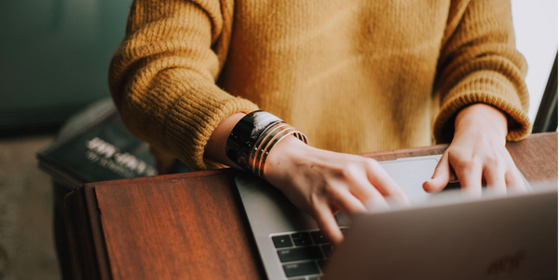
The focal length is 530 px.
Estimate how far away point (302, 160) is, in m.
0.496
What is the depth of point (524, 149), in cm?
58.5
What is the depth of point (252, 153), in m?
0.505
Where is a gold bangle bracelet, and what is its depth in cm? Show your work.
Location: (263, 144)
Edge pixels: (249, 167), (280, 122)
Apparent size = √((280 - 249)² + (167 - 122)²) = 55 px
Actual size ≈ 5.2 cm
Distance from the camera = focal length × actual size / apparent size = 530 × 5.2 / 55 = 50.1 cm
